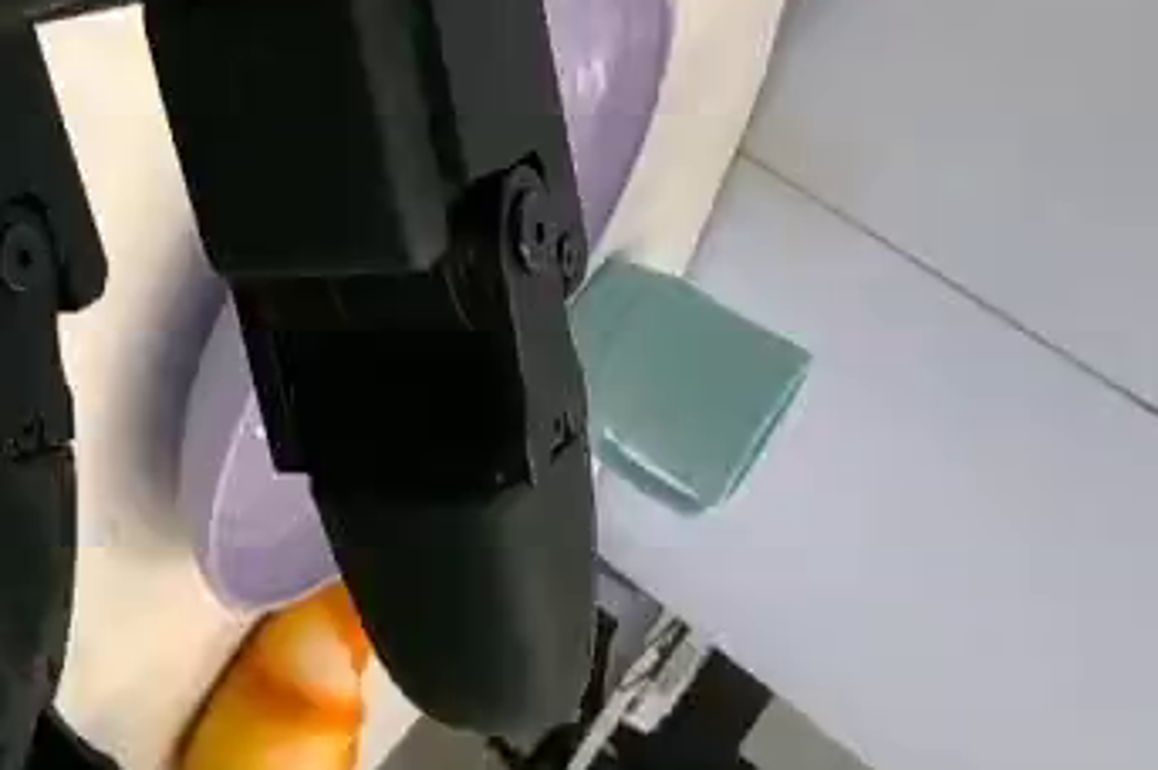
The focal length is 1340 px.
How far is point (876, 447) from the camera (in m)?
0.72
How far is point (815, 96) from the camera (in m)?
0.64
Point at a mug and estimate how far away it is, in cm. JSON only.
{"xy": [693, 386], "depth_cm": 55.4}
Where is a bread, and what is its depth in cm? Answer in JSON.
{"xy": [285, 717], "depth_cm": 44.2}
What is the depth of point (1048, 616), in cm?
70.4
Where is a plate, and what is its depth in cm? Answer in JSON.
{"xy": [606, 72], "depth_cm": 39.4}
